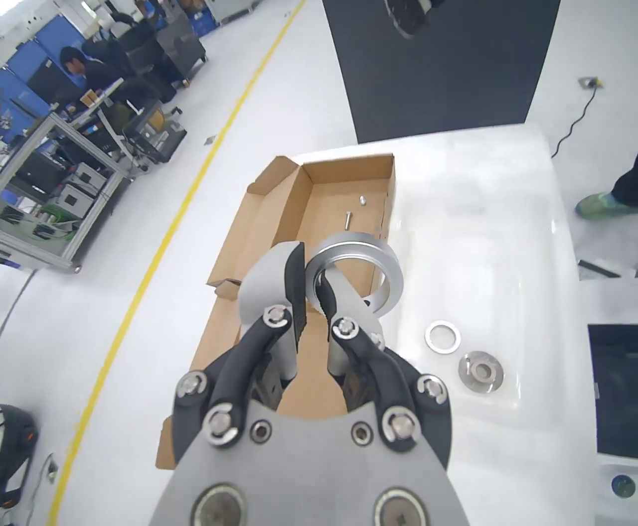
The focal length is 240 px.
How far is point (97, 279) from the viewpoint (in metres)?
2.021

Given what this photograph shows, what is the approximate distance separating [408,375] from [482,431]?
35.0cm

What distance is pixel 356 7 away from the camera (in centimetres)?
75.1

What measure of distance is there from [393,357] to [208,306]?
1563mm

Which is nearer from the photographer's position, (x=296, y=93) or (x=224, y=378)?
(x=224, y=378)

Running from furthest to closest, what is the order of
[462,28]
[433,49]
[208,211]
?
[208,211]
[433,49]
[462,28]

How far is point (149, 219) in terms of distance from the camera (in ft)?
6.982

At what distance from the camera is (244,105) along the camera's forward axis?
2.456 metres

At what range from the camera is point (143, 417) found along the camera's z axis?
1299 millimetres

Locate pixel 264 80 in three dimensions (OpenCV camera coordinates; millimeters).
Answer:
(-517, -2062, 2564)

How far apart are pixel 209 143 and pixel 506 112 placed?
7.899ft

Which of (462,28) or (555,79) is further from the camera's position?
(555,79)

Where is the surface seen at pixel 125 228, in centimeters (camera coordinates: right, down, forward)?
(-178.1, -36.1, 221.0)

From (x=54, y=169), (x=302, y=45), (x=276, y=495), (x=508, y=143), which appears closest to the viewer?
(x=276, y=495)

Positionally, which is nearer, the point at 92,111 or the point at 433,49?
the point at 433,49

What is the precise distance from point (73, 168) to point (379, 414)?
135.83 inches

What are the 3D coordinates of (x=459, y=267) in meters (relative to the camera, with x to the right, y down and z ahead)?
(0.253, 0.002, 0.402)

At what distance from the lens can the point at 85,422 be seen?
142.2cm

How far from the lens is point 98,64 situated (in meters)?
2.175

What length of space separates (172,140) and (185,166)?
52.8 centimetres

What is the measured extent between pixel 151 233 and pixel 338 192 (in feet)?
6.704

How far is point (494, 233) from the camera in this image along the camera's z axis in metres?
0.404

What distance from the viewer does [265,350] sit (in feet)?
0.266
